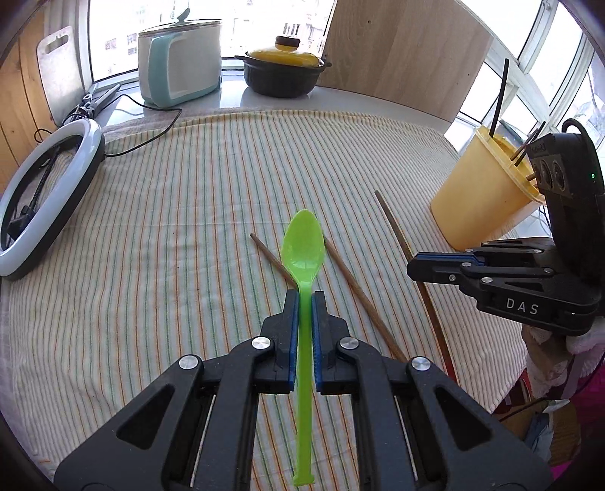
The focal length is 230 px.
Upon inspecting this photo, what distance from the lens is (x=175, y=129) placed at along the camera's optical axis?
0.264m

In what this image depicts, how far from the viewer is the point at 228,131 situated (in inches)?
11.36

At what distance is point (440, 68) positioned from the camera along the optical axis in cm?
45.8

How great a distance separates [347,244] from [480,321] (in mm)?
198

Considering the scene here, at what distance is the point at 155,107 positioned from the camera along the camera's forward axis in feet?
0.984

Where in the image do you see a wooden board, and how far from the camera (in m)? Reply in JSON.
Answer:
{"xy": [401, 49], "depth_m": 0.409}

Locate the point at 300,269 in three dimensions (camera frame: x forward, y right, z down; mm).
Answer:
(125, -1, 16)

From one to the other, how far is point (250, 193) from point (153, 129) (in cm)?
20.6

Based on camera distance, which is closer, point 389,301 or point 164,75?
point 389,301

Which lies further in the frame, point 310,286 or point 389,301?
point 389,301

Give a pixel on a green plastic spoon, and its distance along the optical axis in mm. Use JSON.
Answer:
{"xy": [303, 249], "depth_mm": 127}

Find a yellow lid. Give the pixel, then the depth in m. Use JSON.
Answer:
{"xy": [283, 57], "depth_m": 0.323}

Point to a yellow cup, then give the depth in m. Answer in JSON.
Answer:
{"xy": [480, 196], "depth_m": 0.202}

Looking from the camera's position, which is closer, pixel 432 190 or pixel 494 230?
pixel 494 230

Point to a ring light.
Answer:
[42, 196]

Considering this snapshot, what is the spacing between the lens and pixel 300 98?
40.9 centimetres

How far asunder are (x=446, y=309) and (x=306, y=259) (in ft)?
0.620

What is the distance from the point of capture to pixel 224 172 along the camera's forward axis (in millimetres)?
245

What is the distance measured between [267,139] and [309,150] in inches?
2.38

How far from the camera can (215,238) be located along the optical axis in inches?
7.84

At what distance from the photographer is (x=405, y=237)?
0.254m

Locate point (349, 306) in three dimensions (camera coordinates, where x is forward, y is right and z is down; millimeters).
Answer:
(193, 40, 58)
